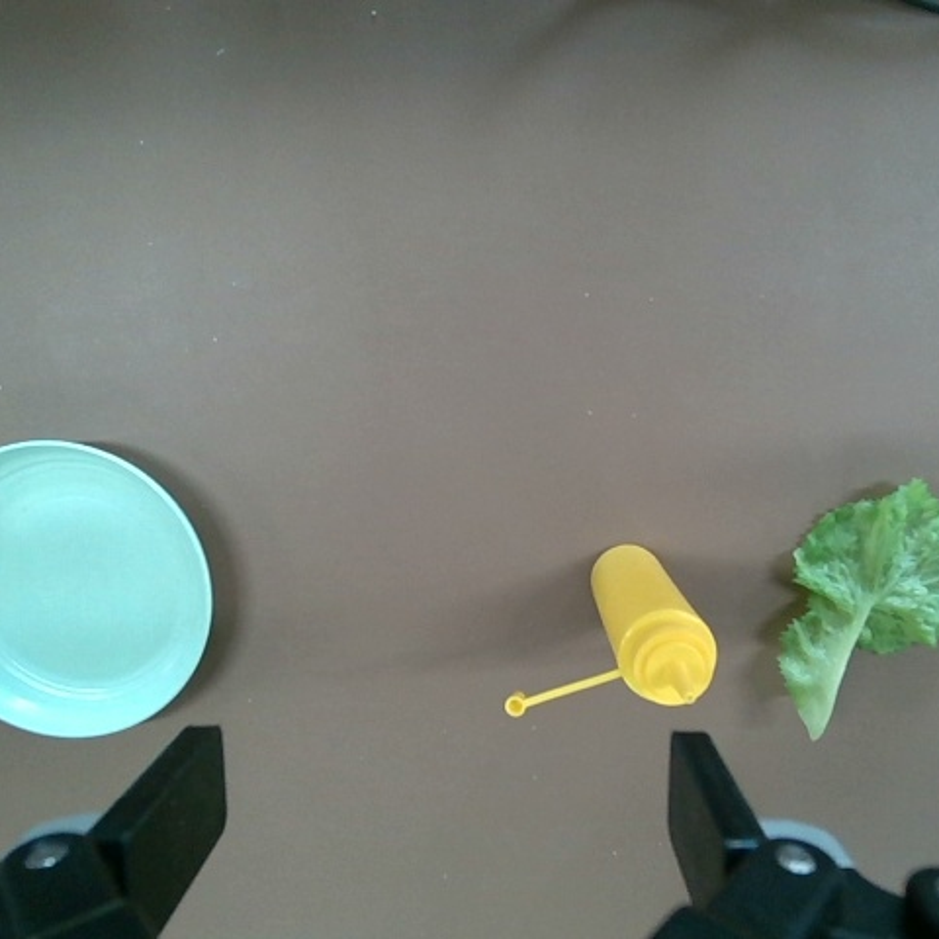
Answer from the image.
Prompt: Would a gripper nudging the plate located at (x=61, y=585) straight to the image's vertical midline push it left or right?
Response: right

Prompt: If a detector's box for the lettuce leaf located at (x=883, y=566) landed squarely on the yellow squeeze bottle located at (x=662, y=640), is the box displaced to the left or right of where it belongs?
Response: left

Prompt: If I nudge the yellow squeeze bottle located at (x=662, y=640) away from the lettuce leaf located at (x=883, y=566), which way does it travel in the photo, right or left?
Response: left

